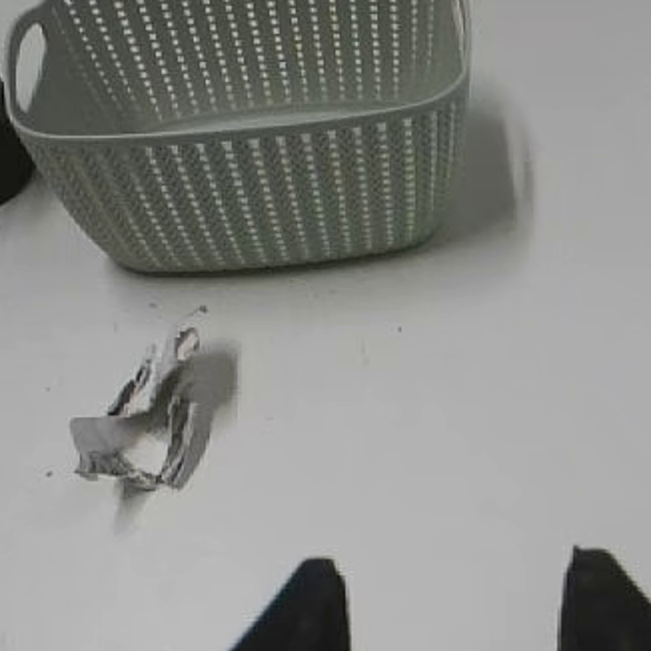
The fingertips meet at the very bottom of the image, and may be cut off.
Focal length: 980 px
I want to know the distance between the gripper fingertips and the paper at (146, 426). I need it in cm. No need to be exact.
33 centimetres

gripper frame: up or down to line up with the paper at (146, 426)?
down

